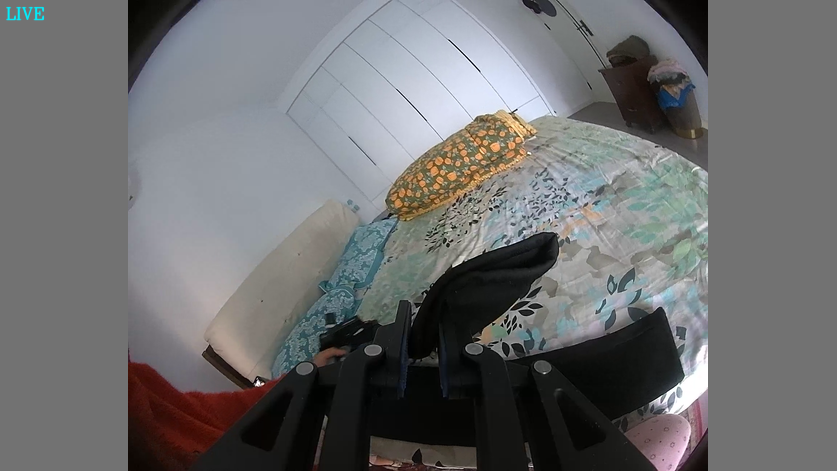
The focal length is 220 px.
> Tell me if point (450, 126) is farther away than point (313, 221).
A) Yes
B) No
A
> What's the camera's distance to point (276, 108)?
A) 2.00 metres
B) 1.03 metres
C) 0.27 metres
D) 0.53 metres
A
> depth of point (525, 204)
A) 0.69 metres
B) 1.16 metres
A
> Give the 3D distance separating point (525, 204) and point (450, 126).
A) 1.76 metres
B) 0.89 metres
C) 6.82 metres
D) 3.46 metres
A
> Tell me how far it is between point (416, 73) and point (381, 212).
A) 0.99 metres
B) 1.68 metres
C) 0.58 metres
B
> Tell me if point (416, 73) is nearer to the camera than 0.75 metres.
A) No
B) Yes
A
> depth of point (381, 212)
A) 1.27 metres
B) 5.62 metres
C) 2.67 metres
C
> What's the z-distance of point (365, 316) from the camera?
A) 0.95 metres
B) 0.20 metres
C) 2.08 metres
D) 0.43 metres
A
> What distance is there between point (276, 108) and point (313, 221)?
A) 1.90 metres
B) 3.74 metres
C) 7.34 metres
A
